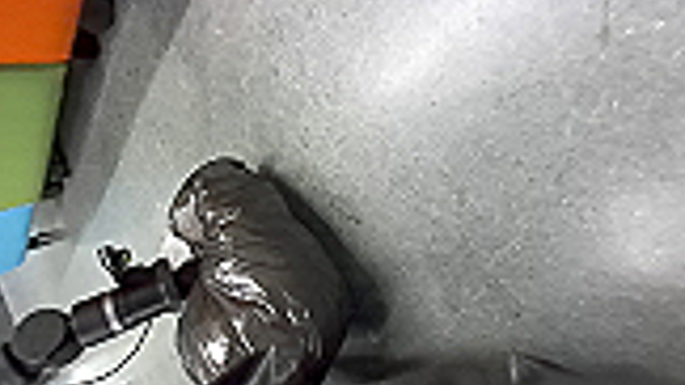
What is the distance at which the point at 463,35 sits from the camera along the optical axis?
0.367 metres

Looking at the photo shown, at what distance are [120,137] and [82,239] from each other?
1.922ft

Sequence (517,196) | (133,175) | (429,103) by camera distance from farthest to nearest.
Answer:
(133,175), (429,103), (517,196)

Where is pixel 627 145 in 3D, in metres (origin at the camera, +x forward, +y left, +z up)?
(0.309, -0.232, 0.038)

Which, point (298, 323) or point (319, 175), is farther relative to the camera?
point (319, 175)

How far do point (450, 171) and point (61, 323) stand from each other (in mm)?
512

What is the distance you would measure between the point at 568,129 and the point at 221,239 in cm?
37.2

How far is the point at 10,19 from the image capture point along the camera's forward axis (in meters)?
0.590

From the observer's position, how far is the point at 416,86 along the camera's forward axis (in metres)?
0.408

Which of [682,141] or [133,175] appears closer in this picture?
[682,141]

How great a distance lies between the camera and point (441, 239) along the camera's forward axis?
43.3 centimetres

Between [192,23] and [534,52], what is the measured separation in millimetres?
518

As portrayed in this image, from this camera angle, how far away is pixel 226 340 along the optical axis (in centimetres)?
42.0

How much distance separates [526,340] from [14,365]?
604 millimetres

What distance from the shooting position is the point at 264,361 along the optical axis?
0.383 ft

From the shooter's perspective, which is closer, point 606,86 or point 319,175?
point 606,86

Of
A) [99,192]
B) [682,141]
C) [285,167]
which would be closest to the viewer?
[682,141]

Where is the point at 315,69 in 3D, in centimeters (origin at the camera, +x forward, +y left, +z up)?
(48.4, 3.5, 15.6)

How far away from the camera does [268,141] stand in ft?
1.866

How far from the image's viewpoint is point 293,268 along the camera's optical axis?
42.6 centimetres

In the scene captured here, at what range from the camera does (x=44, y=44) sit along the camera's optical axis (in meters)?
0.661

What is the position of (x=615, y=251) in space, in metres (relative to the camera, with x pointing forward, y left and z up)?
(0.332, -0.237, -0.052)

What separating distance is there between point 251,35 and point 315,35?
11.9 cm
